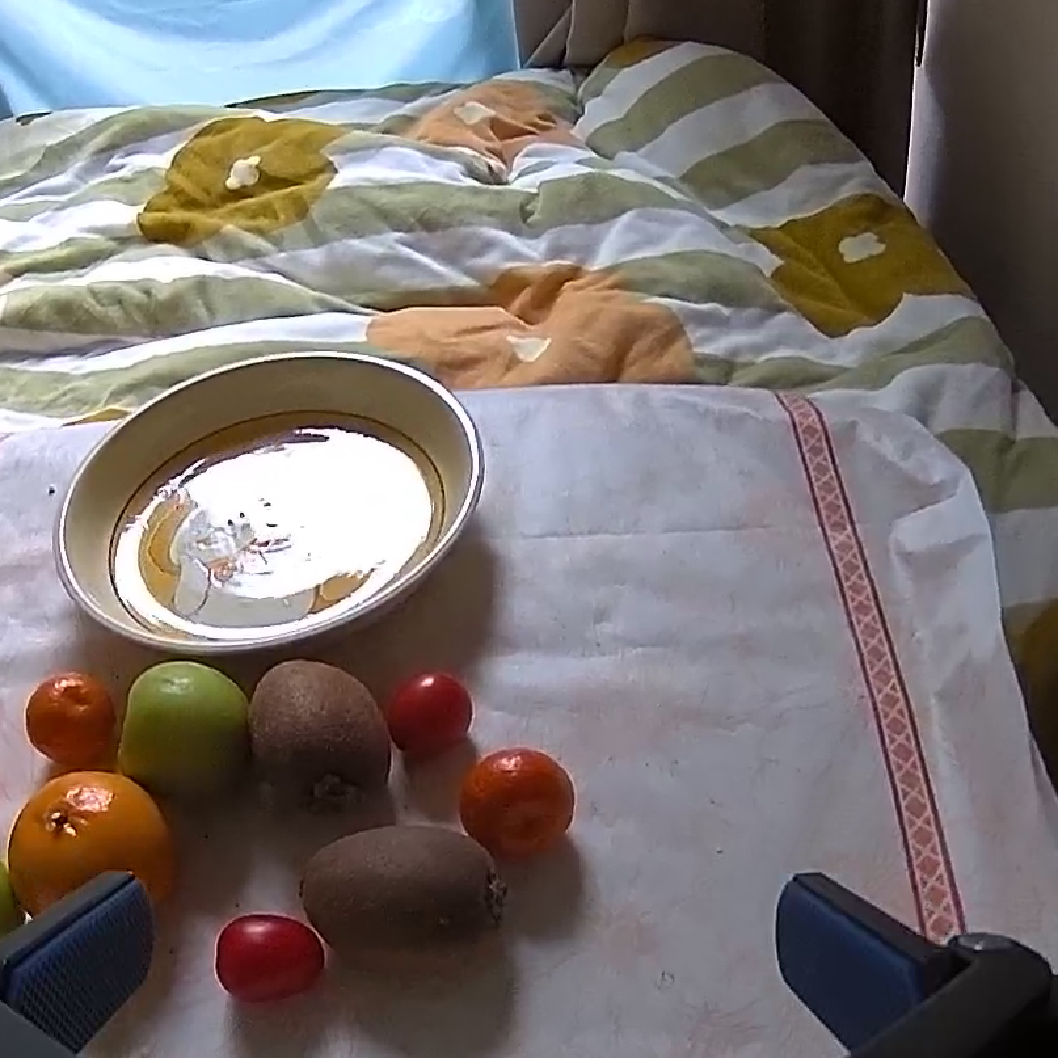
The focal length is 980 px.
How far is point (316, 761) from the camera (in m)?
0.34
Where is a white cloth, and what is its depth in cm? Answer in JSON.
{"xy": [635, 610], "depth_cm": 41.3}
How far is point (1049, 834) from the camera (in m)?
0.27
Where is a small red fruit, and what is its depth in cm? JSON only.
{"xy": [270, 959], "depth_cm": 30.7}
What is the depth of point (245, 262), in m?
0.96
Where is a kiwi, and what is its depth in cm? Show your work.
Pixel: (321, 740)
Endpoints: (258, 763), (376, 703)
Apparent size = √((376 − 258)² + (763 − 703)²) = 132 px
Real size ≈ 4.8 cm
Depth = focal length × real size / apparent size = 980 × 4.8 / 132 = 35.6 cm
